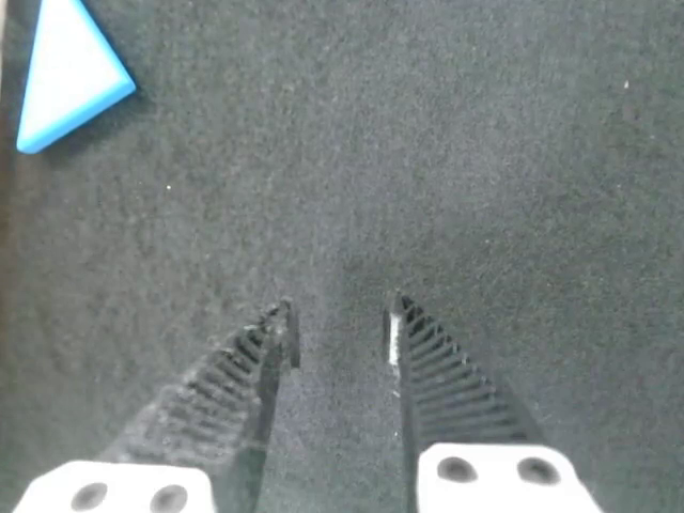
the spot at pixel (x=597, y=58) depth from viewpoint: 13.6 centimetres
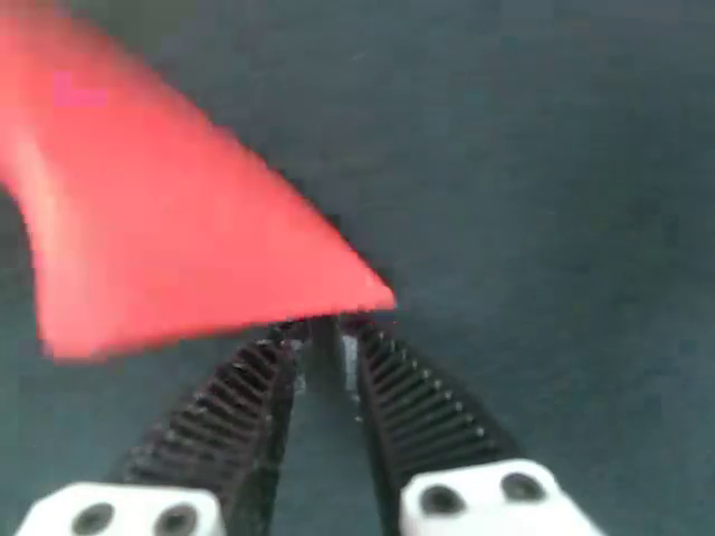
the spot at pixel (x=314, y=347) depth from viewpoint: 12.4 centimetres
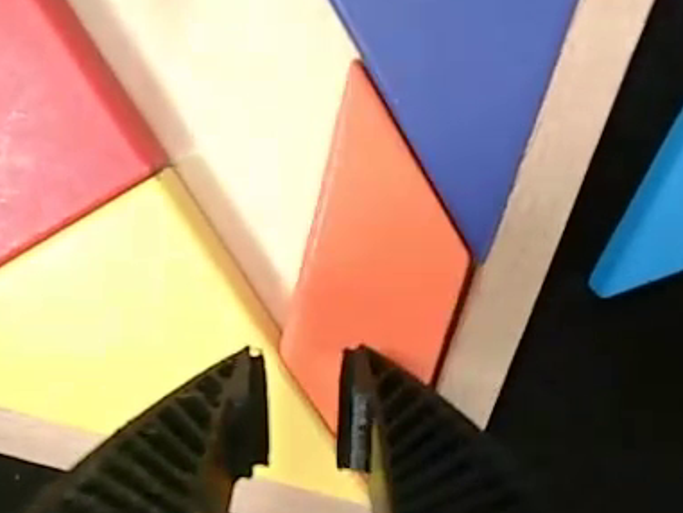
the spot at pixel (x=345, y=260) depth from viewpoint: 13.1 centimetres
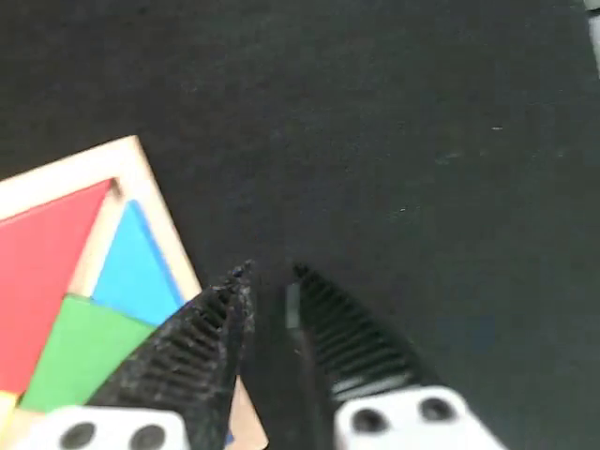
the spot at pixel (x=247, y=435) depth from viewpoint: 16.5 centimetres
